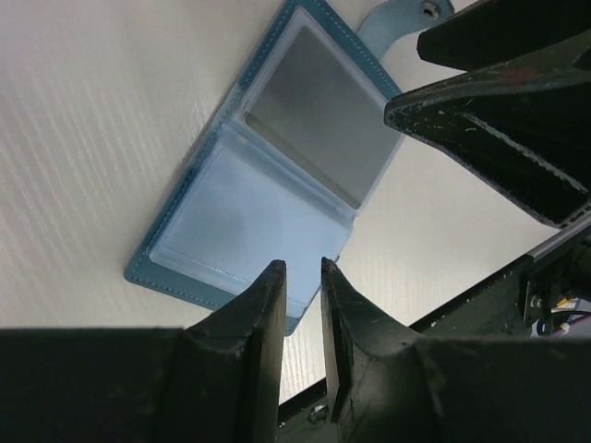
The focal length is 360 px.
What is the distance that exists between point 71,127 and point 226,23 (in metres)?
0.076

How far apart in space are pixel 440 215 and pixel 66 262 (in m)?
0.235

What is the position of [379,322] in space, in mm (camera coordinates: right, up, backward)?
(18, -23, -83)

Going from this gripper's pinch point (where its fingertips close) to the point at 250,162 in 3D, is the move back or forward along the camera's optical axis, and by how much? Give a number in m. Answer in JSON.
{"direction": "forward", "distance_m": 0.021}

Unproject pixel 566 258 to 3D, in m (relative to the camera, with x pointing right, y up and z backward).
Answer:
(0.291, -0.040, -0.390)

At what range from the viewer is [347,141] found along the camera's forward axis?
0.196 metres

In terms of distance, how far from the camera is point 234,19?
0.154m

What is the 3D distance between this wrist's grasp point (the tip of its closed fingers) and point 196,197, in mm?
59

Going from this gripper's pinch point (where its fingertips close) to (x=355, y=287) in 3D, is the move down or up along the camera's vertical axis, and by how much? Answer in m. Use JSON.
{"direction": "down", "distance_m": 0.025}

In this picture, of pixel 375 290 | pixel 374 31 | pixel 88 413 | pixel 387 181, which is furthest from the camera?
pixel 375 290

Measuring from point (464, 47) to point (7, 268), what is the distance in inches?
8.18

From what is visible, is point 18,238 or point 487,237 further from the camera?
point 487,237

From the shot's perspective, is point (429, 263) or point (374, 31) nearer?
point (374, 31)

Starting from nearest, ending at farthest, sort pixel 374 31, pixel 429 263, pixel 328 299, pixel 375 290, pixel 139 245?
pixel 328 299
pixel 139 245
pixel 374 31
pixel 375 290
pixel 429 263

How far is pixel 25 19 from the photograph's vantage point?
0.393ft

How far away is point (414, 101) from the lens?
0.136 metres

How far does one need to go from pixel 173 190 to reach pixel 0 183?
6.0 centimetres

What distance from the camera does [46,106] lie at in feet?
0.423

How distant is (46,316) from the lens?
0.148 metres

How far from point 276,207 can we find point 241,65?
68mm

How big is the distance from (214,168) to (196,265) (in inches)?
1.83

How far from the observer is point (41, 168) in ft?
0.436

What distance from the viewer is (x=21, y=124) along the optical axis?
0.126 meters

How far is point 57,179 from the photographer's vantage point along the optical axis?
0.448 feet

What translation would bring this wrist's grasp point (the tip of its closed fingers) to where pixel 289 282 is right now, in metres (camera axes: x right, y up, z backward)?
(-0.007, -0.015, -0.052)

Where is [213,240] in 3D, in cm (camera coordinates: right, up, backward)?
(-4.1, -0.9, -17.1)

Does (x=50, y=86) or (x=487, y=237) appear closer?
(x=50, y=86)
